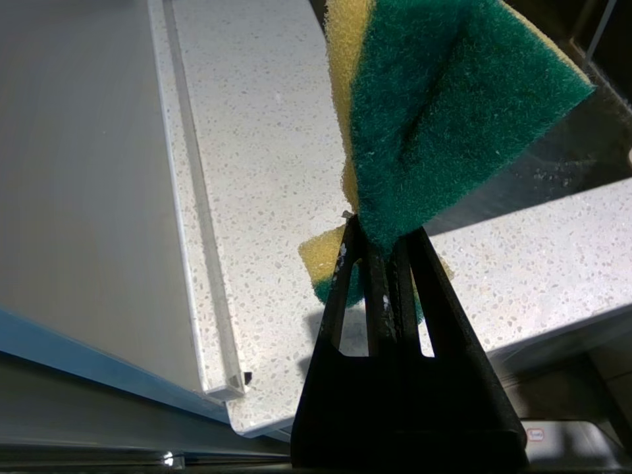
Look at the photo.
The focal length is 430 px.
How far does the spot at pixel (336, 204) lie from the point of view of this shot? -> It's 37.9 centimeters away.
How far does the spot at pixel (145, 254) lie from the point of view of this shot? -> Somewhere near 23.7 centimeters.
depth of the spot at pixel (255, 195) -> Close to 38.8 centimeters.
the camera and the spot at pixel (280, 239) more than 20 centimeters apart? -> yes
